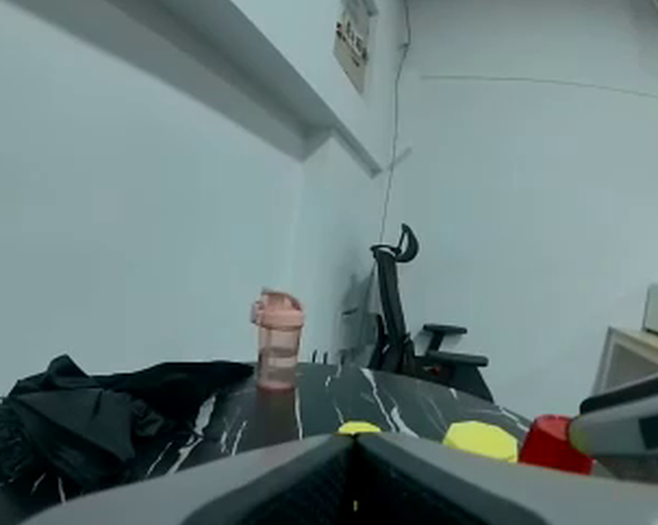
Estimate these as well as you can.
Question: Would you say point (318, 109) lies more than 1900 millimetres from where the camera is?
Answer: no

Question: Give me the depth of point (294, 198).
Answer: Looks like 125.0 centimetres.

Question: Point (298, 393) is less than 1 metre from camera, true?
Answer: yes

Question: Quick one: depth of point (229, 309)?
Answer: Depth: 95.7 centimetres.

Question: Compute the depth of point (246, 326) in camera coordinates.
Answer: Somewhere near 104.8 centimetres.

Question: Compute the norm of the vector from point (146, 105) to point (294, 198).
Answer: About 69.6 centimetres.

